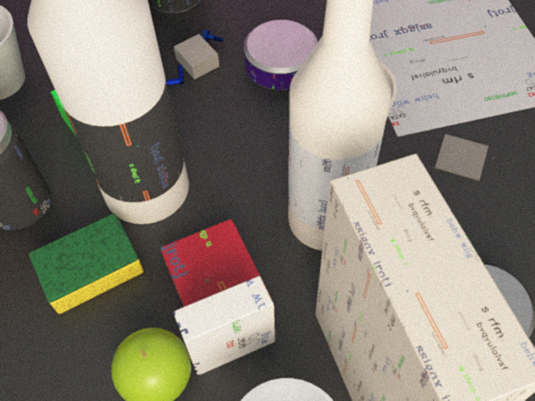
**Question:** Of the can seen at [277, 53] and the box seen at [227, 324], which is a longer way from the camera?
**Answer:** The can.

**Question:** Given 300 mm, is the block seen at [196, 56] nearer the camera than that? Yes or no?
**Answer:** No.

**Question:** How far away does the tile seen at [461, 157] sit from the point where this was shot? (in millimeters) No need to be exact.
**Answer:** 667 mm.

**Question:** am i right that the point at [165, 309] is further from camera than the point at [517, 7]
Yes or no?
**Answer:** No.

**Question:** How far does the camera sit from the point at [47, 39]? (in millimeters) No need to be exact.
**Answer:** 439 mm.

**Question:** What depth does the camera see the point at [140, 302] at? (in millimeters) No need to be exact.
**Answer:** 590 mm.

